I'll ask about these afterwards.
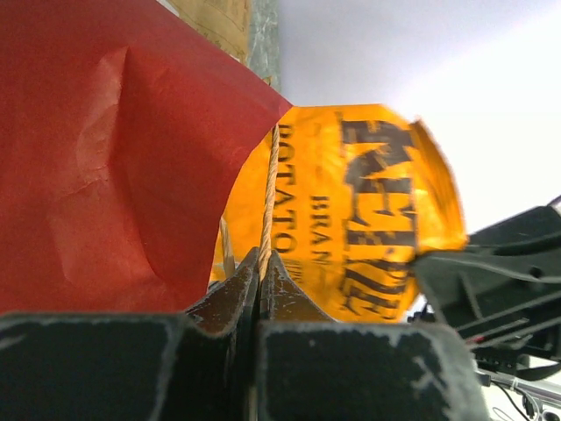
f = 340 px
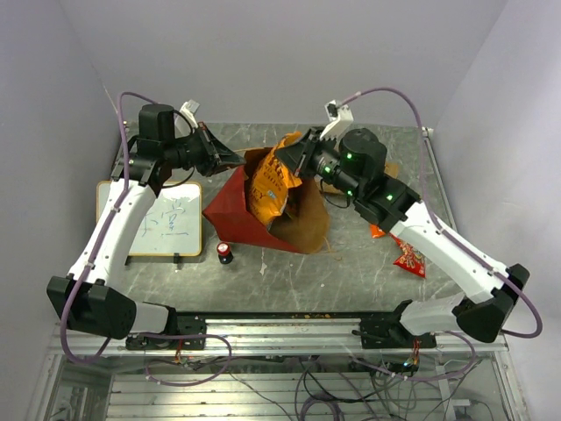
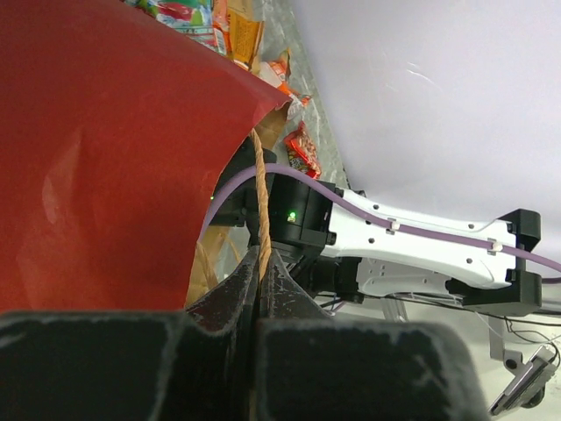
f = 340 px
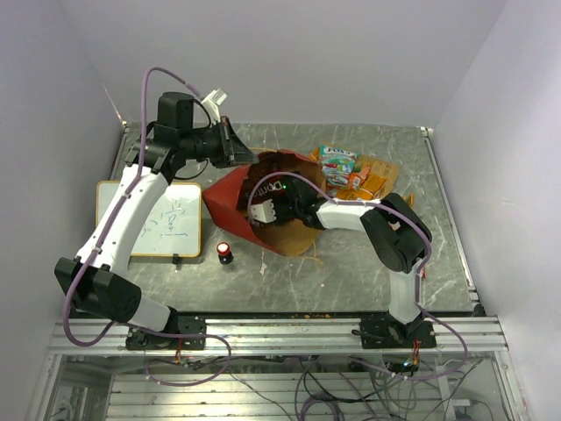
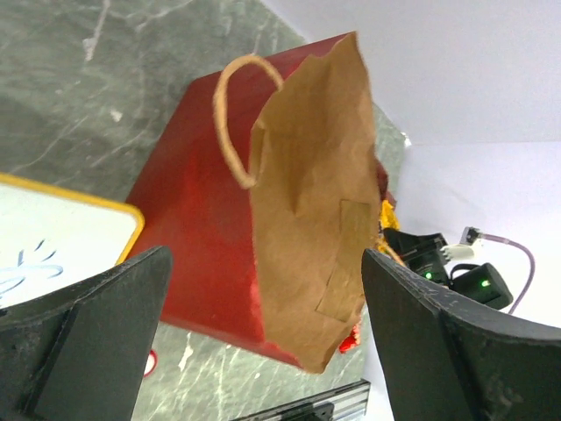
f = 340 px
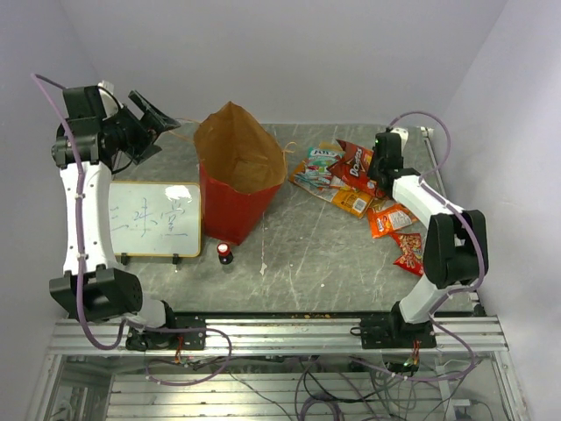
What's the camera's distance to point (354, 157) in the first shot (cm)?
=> Looks like 19.1cm.
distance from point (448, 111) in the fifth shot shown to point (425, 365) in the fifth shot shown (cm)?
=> I get 83.1cm.
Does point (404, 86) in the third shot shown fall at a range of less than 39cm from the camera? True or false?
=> false
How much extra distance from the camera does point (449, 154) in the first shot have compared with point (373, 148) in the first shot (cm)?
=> 52.2cm farther.
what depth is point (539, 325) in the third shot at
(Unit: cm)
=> It's 77.2cm away.
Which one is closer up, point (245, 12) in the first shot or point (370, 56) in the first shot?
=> Point (245, 12) in the first shot, it seems.
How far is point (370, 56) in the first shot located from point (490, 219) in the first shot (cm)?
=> I get 42.7cm.
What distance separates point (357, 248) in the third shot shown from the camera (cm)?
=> It's about 31.9cm away.
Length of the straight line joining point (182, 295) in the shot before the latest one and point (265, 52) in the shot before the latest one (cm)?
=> Just about 44.8cm.
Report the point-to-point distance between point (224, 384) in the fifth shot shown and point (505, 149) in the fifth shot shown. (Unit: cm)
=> Around 85.5cm.
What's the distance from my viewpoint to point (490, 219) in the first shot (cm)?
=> Point (490, 219) in the first shot sits about 71.6cm away.
